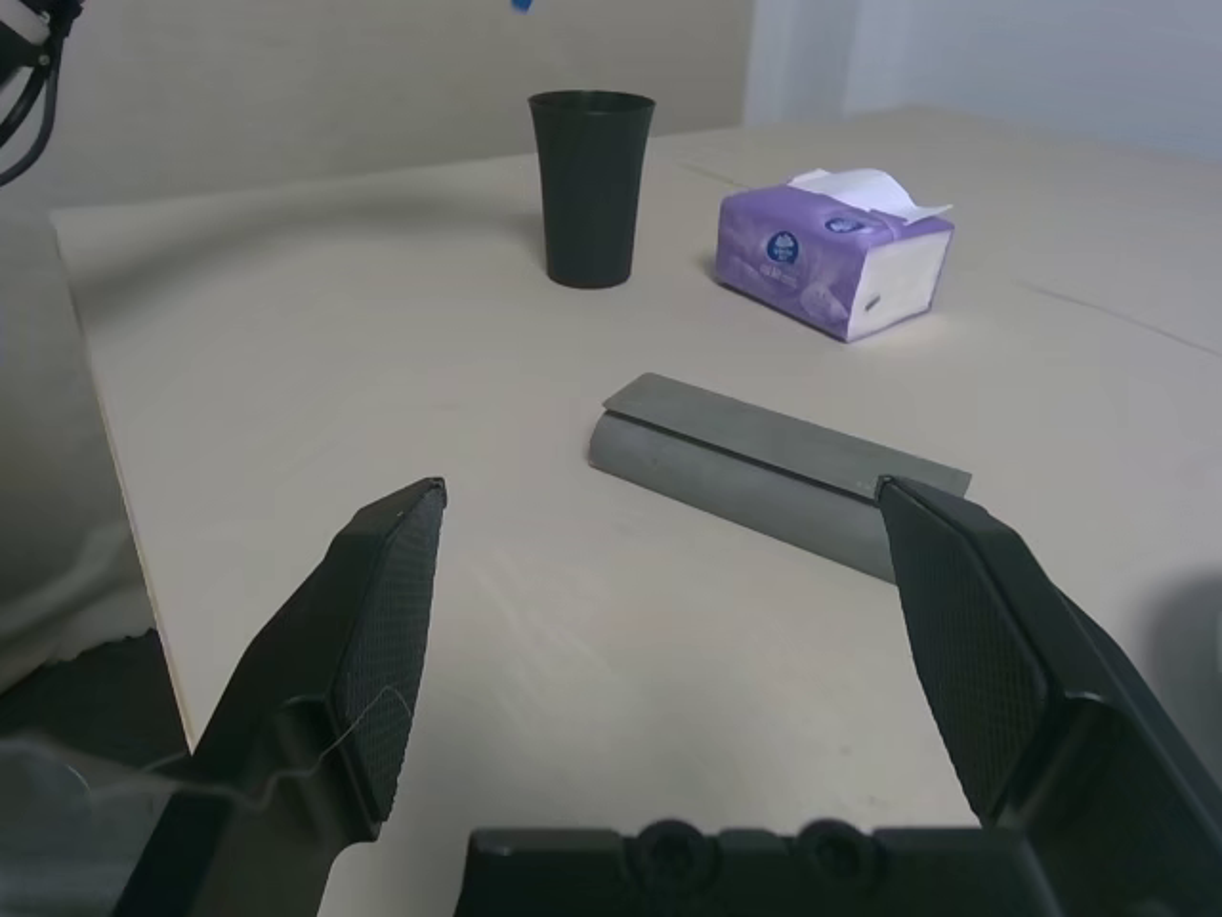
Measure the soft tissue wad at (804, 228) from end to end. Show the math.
Actual size ~ 15.0 cm
Edges: (733, 195), (934, 290)
Size in pixels = sqrt((934 - 733)**2 + (290 - 195)**2) = 222 px
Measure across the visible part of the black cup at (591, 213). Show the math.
Actual size ~ 13.1 cm
Edges: (591, 92), (591, 287)
Size in pixels = 287 - 92 = 195 px
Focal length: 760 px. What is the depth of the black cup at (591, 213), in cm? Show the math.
Depth = focal length * actual size / size in pixels = 760 * 13.1 / 195 = 51.1 cm
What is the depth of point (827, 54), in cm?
136.9
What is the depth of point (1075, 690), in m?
0.077
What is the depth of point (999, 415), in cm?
41.3
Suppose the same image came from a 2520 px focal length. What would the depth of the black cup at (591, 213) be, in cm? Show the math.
Depth = focal length * actual size / size in pixels = 2520 * 13.1 / 195 = 169.3 cm
